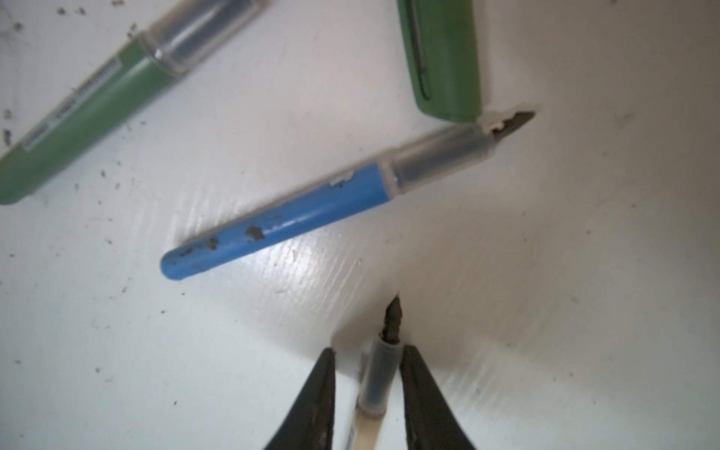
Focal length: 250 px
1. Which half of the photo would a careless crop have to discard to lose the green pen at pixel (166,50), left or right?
left
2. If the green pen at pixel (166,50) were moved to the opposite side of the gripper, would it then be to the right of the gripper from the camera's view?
yes
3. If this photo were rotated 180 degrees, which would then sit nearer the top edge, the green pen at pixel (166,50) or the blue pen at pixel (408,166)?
the blue pen
